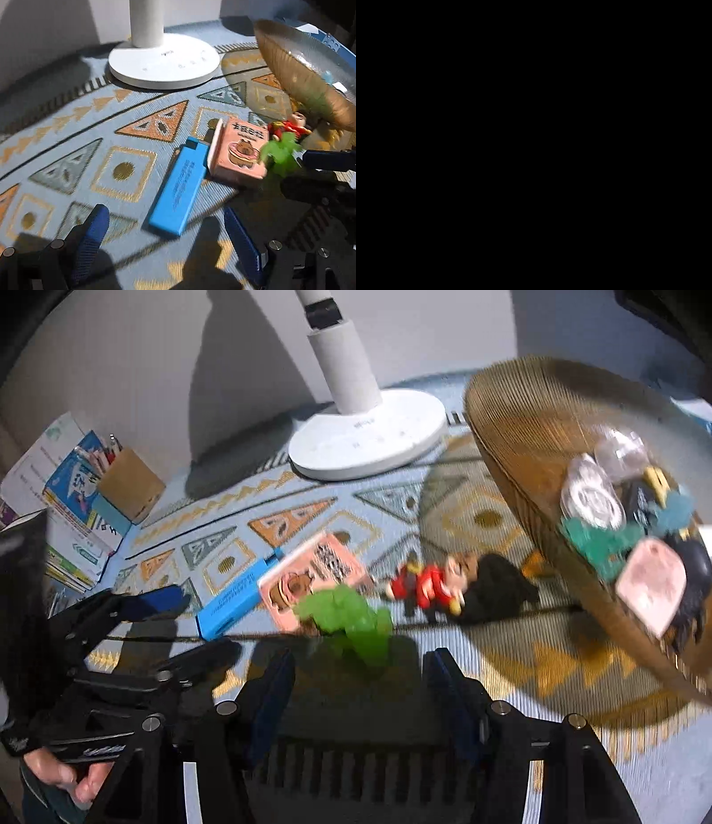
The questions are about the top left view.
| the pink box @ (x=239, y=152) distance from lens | 0.138 metres |
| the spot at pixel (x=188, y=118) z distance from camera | 0.184 metres |
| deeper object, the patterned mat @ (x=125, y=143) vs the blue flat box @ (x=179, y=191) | The patterned mat |
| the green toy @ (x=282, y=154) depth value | 0.130 metres |
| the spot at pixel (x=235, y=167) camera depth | 0.131 metres |
